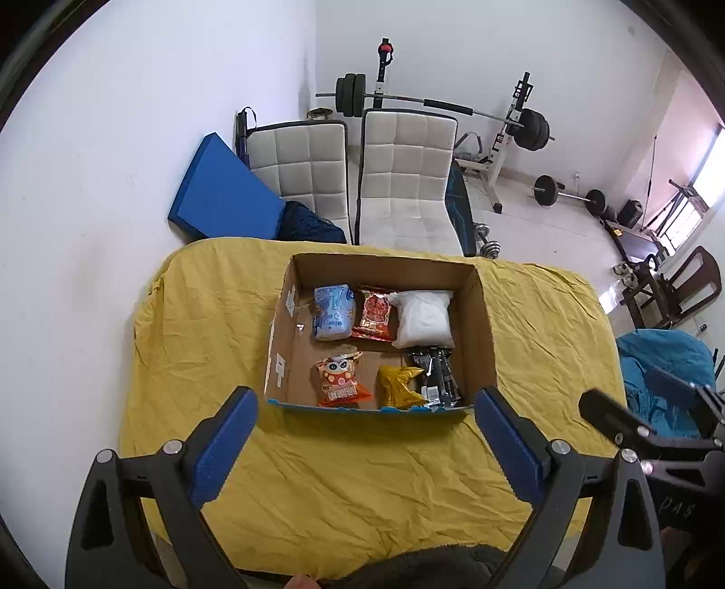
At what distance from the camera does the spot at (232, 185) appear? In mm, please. Roughly 729 mm
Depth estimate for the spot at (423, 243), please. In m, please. Roughly 1.088 m
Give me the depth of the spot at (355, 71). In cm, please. Roughly 159.5 cm
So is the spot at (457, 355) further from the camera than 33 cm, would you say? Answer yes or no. Yes
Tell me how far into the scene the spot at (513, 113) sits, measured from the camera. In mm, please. Roughly 1493 mm
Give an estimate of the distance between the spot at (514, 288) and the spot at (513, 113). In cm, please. Roughly 175.5 cm
